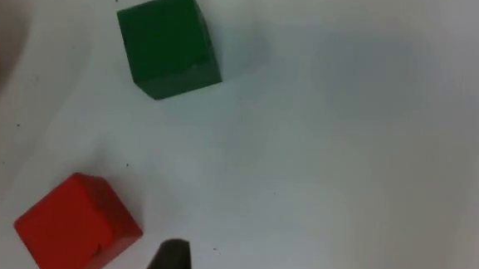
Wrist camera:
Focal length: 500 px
### Suppose the picture is reflected across a vertical line. Would the red cube seen at (79, 226) then sit to the right or left of the green cube seen at (164, 31)?
(A) left
(B) right
B

### If the picture were flipped upside down, would the green cube seen at (164, 31) be below the red cube seen at (79, 226)?
(A) no
(B) yes
B

### Trimming the picture from its right side, which would disappear sooner: the red cube seen at (79, 226) or the green cube seen at (164, 31)?
(A) the red cube
(B) the green cube
B

### Ranked by vertical place in the image, with rank 1 nearest the top edge, which of the red cube seen at (79, 226) or the green cube seen at (164, 31) has the lower-numbered rank?
(A) the red cube
(B) the green cube
B

